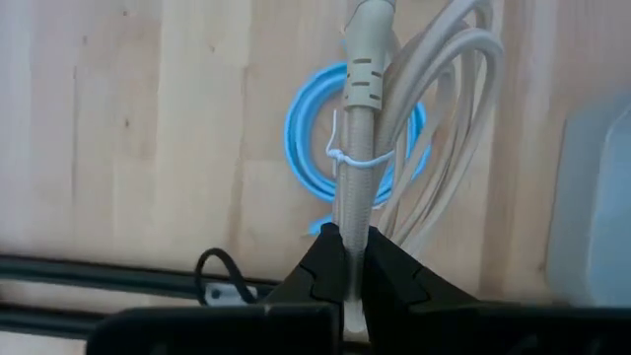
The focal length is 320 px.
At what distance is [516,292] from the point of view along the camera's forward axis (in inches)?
11.54

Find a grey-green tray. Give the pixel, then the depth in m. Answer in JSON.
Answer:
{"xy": [592, 197], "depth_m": 0.229}

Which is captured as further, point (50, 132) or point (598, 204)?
point (50, 132)

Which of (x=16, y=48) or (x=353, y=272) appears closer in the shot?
(x=353, y=272)

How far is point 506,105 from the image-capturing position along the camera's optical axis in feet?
0.933

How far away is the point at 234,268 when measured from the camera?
1.030 feet

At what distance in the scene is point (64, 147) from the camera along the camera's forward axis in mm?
331

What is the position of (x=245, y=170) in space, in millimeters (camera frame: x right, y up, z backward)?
(-71, 11, -313)

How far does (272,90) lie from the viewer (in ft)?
1.003

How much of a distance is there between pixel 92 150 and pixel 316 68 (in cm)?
24.7

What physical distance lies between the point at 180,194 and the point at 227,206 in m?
0.050

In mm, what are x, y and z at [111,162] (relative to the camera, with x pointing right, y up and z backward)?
(-213, 19, -327)

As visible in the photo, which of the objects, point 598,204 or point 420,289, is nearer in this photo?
point 420,289

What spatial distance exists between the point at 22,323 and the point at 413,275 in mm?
429

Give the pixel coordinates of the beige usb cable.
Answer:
(357, 187)

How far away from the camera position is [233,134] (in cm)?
31.2

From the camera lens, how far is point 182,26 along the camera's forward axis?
0.311 metres

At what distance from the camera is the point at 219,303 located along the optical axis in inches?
11.70

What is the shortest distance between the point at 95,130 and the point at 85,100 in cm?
3.3

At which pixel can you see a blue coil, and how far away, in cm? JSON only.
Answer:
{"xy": [307, 148], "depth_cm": 29.6}
